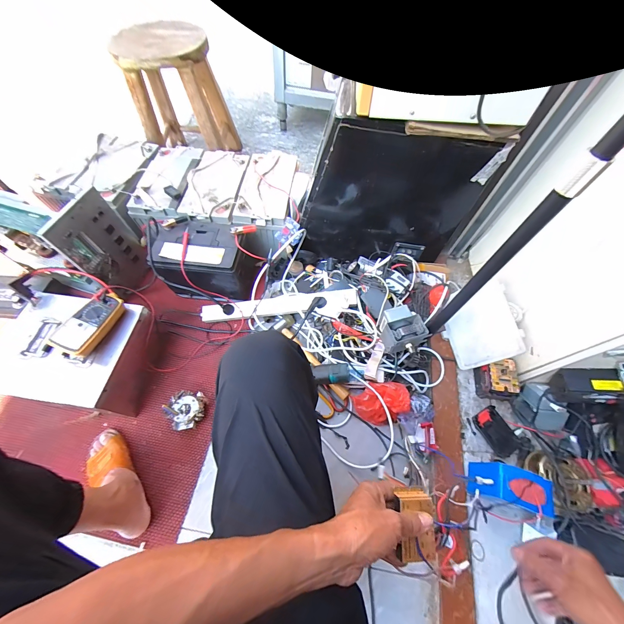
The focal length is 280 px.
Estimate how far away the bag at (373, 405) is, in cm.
74.8
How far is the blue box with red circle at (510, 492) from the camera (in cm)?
62.0
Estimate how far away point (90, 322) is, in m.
0.657
